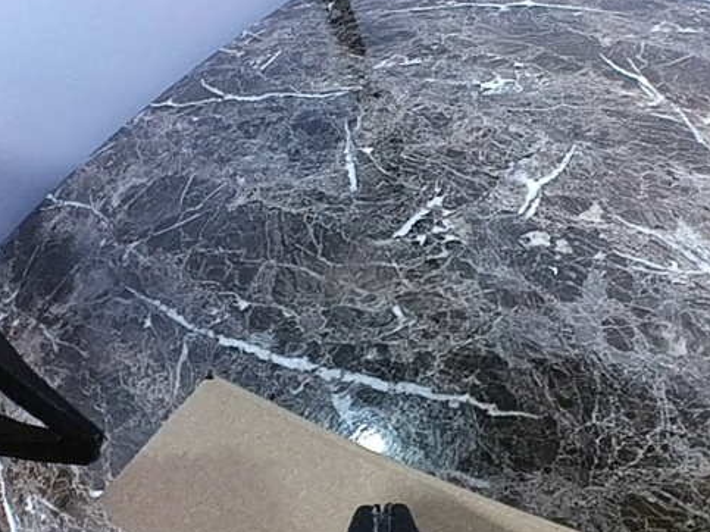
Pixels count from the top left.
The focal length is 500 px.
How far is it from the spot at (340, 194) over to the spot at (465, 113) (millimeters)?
109
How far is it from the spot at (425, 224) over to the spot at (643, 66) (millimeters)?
224
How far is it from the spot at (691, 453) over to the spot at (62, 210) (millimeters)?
539
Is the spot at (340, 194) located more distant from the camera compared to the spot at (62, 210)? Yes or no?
No
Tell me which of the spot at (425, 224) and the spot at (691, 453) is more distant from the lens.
spot at (425, 224)
